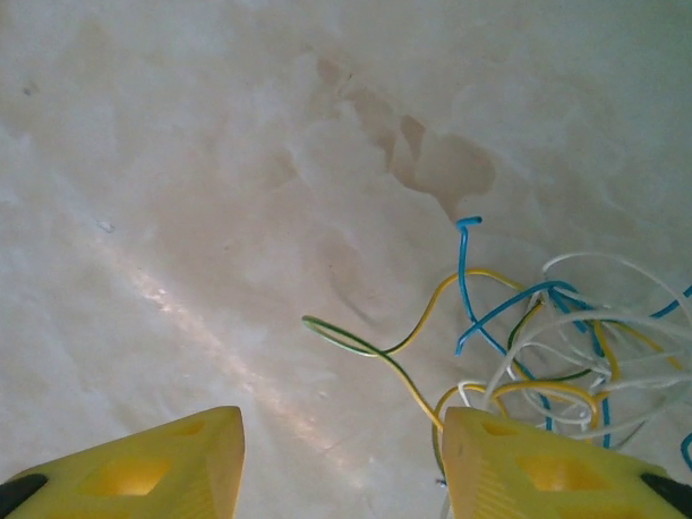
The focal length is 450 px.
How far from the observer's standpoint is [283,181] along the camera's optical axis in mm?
164

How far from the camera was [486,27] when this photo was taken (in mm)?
153

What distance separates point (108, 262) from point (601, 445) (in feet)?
0.667

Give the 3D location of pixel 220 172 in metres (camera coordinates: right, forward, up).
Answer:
(-0.047, 0.164, 0.032)

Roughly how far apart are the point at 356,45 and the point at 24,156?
13.2 cm

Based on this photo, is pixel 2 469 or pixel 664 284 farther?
pixel 2 469

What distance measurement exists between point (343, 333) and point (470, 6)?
0.408 ft

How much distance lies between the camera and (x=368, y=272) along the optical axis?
0.166 m

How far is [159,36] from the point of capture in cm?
15.9

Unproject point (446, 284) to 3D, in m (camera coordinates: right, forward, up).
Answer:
(0.037, 0.166, -0.009)

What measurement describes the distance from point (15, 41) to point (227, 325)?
13.1 cm

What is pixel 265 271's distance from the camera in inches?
6.62

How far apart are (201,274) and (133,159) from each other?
1.97 inches

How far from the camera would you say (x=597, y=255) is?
0.530 ft

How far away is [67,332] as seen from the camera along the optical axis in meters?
0.175

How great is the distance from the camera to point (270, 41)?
15.7cm

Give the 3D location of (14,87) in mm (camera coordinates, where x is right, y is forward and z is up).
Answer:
(-124, 164, 64)

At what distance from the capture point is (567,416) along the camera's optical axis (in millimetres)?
170

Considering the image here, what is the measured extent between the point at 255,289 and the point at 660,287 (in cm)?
14.9
